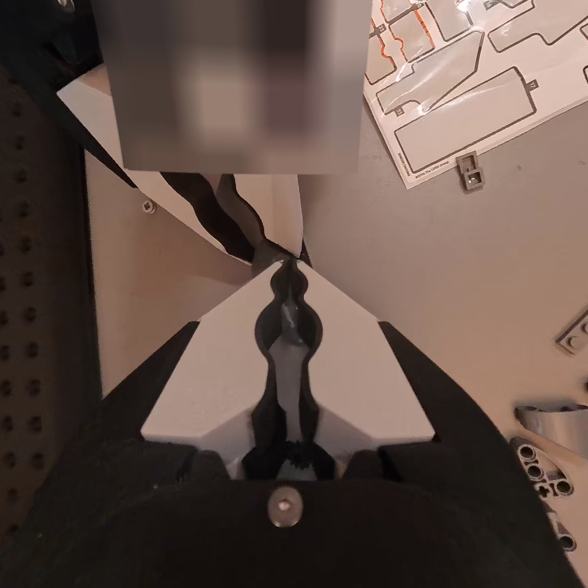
quick check: the spot at pixel (45, 177) or the spot at pixel (535, 471) closer to cam?
A) the spot at pixel (535, 471) B) the spot at pixel (45, 177)
A
From the camera, how far is the spot at pixel (432, 227)?
A) 4.1 inches B) 6.0 inches
B
Which one is farther, camera-wise: the spot at pixel (575, 414) or the spot at pixel (7, 381)?
A) the spot at pixel (575, 414) B) the spot at pixel (7, 381)
B
